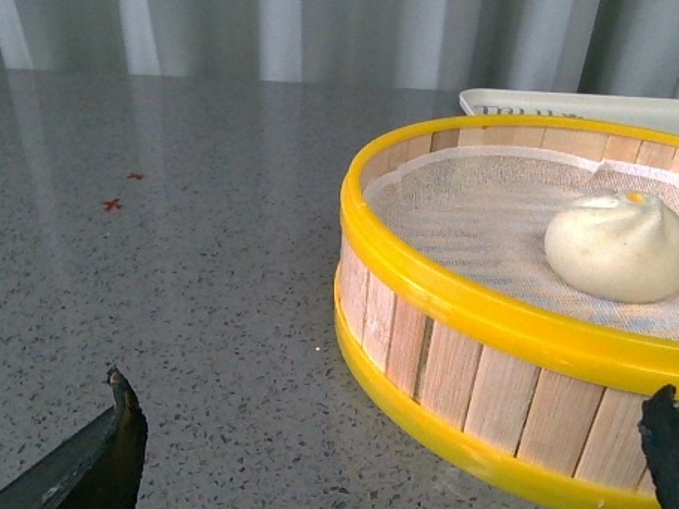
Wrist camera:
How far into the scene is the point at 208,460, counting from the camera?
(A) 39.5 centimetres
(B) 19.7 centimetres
(B)
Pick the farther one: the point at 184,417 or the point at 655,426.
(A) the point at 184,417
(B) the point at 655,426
(A)
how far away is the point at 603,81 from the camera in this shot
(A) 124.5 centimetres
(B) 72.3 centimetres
(B)
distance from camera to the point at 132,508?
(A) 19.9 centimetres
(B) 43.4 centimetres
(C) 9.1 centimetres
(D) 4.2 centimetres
(C)
